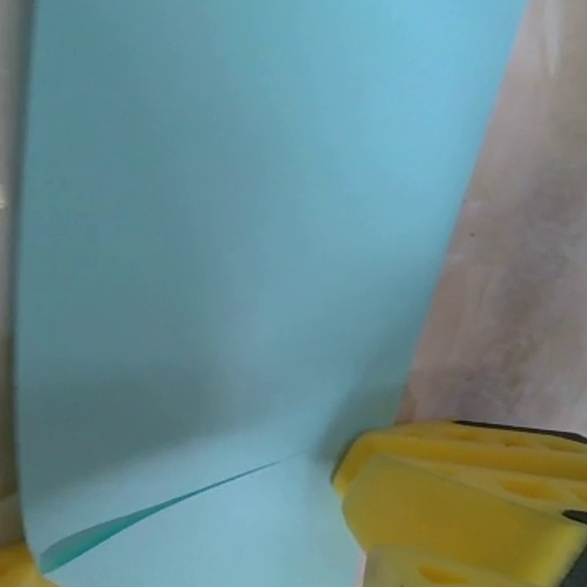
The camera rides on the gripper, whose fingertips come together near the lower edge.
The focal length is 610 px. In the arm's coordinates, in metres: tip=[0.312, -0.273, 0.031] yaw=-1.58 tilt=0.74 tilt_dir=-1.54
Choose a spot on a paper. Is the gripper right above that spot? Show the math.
Paper: pixel (250, 142)
Spot straight below the gripper: (153, 519)
Error right in the image ≈ 0.020 m
Error up in the image ≈ 0.060 m
Image right, in the arm's axes = (cos(yaw), sin(yaw)) = (cos(-1.58), sin(-1.58)) = (-0.009, -1.000)
Image up, in the arm's axes = (-sin(yaw), cos(yaw)) = (1.000, -0.009)
Move = error right × image right + error up × image up = 0.020 × (-0.009, -1.000) + 0.060 × (1.000, -0.009) = (0.060, -0.021) m
New position = tip + move = (0.312, -0.273) + (0.060, -0.021) = (0.372, -0.294) m
Distance to move = √(0.060² + (-0.021)²) = 0.064 m
Lined up (within 0.02 m)? 0.064 ≥ 0.02, so no
